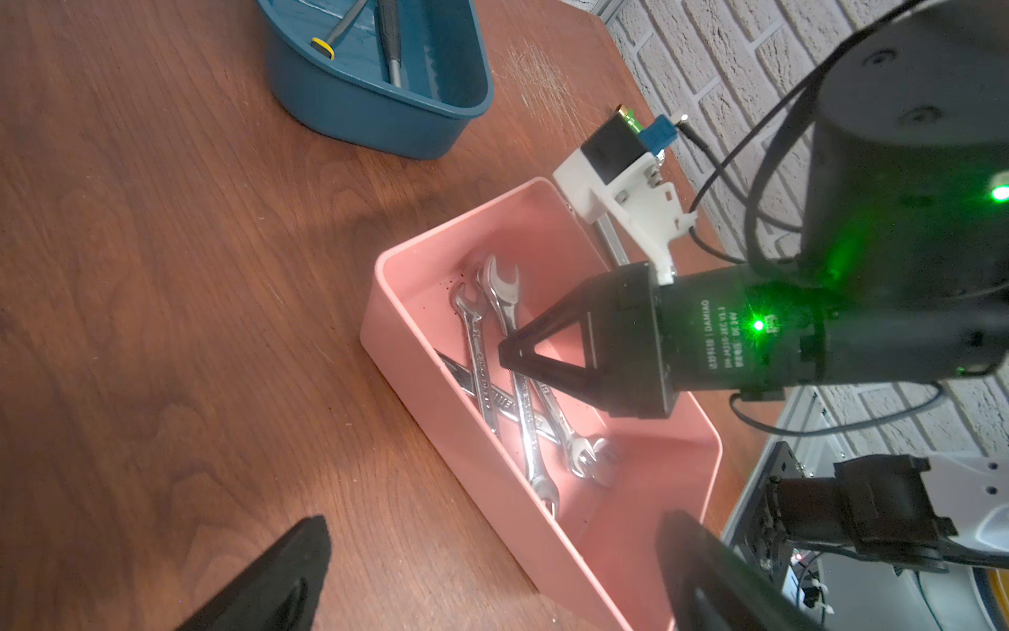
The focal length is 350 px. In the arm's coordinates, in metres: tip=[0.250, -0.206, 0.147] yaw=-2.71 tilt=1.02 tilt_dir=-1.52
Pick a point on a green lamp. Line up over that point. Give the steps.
Green lamp: pixel (758, 326)
Spot straight below the gripper: (374, 506)
Error right in the picture ≈ 0.118 m
Error up in the picture ≈ 0.070 m
Picture right, in the arm's axes = (cos(yaw), sin(yaw)) = (cos(-2.71), sin(-2.71)) = (-0.908, -0.418)
Picture up, in the arm's axes = (-sin(yaw), cos(yaw)) = (0.418, -0.908)
Move = error right × picture right + error up × picture up = 0.118 × (-0.908, -0.418) + 0.070 × (0.418, -0.908) = (-0.078, -0.113) m
Target = tip + move = (0.250, -0.206) + (-0.078, -0.113) = (0.172, -0.319) m
Distance to move = √((-0.078)² + (-0.113)²) = 0.137 m
Lined up to begin with (within 0.02 m)? 0.137 ≥ 0.02, so no
